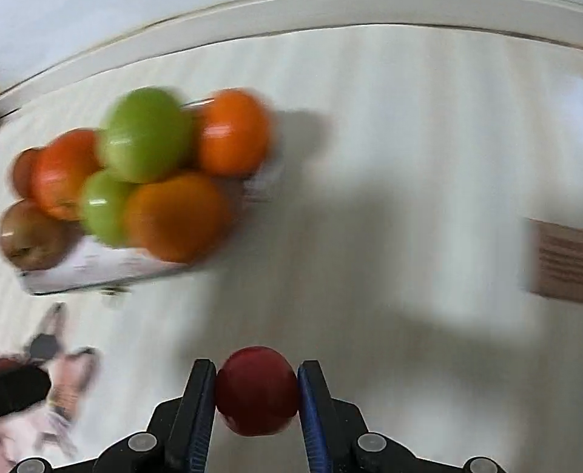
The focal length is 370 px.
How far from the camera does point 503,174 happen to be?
0.219 metres

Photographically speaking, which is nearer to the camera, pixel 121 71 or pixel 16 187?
pixel 16 187

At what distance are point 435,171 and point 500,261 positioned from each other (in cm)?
7.4

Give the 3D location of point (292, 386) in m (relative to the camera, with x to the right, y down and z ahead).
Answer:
(0.001, 0.049, 0.117)

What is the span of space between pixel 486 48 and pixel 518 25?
0.051 m

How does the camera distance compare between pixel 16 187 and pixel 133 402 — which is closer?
pixel 133 402

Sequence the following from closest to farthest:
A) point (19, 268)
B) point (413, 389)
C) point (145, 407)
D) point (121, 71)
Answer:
point (413, 389) < point (145, 407) < point (19, 268) < point (121, 71)

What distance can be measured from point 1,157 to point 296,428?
24.23 inches

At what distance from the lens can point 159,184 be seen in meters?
0.214

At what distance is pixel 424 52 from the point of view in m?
0.287

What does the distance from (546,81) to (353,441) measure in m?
0.316

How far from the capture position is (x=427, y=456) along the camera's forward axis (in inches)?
6.38

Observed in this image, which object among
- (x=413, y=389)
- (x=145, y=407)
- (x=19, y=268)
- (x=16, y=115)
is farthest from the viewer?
(x=16, y=115)

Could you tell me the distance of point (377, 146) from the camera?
257mm

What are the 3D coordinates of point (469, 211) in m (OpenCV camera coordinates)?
(0.111, -0.018, 0.216)

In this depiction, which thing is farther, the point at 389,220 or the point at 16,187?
the point at 16,187

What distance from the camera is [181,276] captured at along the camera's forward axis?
10.07 inches

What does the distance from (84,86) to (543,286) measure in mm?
583

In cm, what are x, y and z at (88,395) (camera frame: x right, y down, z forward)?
(-15.3, 11.8, 23.5)

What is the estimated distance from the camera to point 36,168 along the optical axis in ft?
0.840

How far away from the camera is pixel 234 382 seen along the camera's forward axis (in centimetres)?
11.2

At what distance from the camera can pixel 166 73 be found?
0.390 meters

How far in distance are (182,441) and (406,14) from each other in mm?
373
